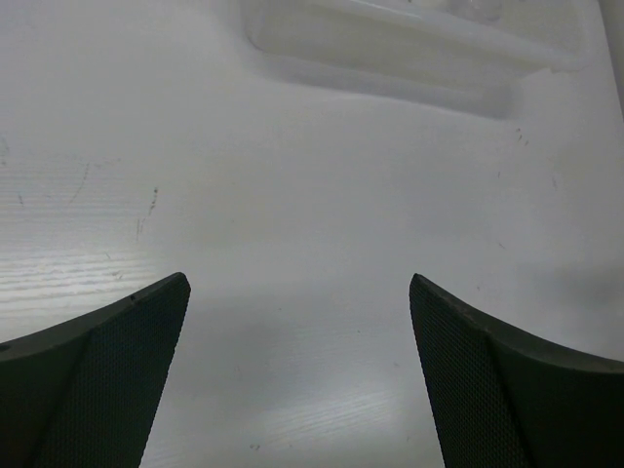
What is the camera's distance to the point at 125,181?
0.309 meters

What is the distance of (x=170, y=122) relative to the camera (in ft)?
1.090

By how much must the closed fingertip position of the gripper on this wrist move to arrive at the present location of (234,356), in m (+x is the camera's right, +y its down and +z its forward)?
(-0.060, 0.084, 0.175)

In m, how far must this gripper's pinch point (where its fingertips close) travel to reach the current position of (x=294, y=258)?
0.213

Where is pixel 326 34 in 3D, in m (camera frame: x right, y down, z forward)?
(0.013, -0.186, 0.349)

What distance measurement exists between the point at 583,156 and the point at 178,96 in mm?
614

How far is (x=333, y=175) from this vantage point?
1.300ft

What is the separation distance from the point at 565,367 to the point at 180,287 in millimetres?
122

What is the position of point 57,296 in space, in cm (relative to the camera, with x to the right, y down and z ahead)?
(-18.6, 4.3, 27.7)

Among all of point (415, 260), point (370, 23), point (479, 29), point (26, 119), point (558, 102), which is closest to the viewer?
point (26, 119)

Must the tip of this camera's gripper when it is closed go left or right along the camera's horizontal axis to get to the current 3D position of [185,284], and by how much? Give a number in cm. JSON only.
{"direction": "left", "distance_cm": 4.3}

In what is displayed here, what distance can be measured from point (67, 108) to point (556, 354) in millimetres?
352

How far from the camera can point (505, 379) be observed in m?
0.071

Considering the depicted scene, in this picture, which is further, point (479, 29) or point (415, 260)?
point (415, 260)

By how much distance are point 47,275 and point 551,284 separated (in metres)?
0.576

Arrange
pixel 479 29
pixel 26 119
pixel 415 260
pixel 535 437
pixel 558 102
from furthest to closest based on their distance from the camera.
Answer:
pixel 558 102 > pixel 415 260 > pixel 479 29 > pixel 26 119 > pixel 535 437

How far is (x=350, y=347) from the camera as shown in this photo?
37.3 centimetres

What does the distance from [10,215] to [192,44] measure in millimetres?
211

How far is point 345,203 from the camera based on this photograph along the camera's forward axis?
397 millimetres

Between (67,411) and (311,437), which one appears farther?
(311,437)

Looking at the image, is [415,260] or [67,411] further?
[415,260]

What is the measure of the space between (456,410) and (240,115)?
0.327 meters

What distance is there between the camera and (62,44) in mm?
305

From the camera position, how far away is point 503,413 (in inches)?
2.86

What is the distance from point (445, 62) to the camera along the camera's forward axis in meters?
0.408

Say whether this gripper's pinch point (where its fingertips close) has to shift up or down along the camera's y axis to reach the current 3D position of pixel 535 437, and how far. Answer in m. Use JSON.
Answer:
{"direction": "down", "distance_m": 0.017}

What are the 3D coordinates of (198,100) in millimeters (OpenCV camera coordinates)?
(-103, -124, 346)
